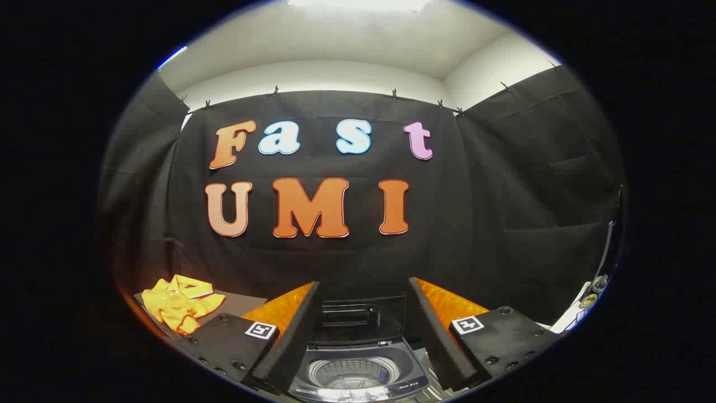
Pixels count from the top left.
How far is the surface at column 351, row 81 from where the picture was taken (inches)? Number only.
41.3

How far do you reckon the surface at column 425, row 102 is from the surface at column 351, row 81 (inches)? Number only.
23.0

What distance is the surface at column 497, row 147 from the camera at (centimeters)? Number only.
85.7

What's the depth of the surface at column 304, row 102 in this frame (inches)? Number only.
35.3

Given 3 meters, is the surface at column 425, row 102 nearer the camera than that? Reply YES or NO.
YES

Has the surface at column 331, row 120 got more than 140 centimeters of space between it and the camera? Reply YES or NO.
NO

